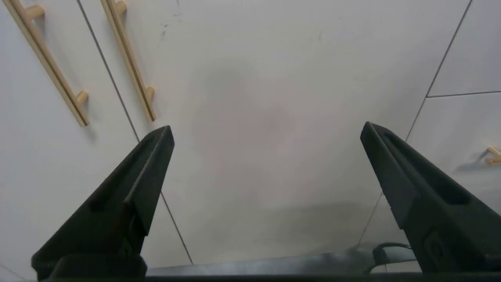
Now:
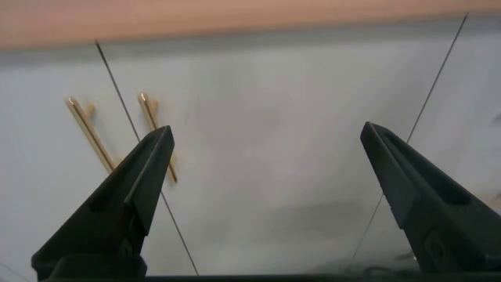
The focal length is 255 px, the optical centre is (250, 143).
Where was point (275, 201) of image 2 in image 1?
[278, 165]
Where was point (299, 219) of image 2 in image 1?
[307, 192]
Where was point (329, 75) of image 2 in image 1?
out of view
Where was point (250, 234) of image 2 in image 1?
[250, 211]
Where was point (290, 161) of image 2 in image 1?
[298, 104]
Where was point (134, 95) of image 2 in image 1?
out of view
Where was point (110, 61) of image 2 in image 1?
out of view
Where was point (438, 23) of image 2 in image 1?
out of view
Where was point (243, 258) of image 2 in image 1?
[241, 245]
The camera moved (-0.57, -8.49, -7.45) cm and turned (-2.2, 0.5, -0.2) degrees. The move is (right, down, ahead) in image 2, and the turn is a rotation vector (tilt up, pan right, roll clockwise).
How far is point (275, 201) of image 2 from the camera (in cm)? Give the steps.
Match in image 1: (278, 165)
Lens distortion: small
With the camera's turn undone = (278, 165) rotated by (2.2, -0.5, 0.2) degrees = (276, 155)
Shift in y = 155 − 201 = -46 px
Pixels from centre = 155 − 143 = 12 px
Depth = (focal length × move down − pixels from centre × move ahead) ÷ shift = (255 × (-8.49) − 12 × (-7.45)) ÷ (-46) = (-2164.95 − (-89.4)) ÷ (-46) = -2075.55 ÷ (-46) = 45.1 cm
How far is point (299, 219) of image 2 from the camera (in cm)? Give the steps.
Match in image 1: (307, 192)
Lens distortion: small
With the camera's turn undone = (307, 192) rotated by (2.2, -0.5, 0.2) degrees = (304, 182)
Shift in y = 182 − 219 = -37 px
Pixels from centre = 182 − 143 = 39 px
Depth = (focal length × move down − pixels from centre × move ahead) ÷ shift = (255 × (-8.49) − 39 × (-7.45)) ÷ (-37) = (-2164.95 − (-290.55)) ÷ (-37) = -1874.4 ÷ (-37) = 50.7 cm
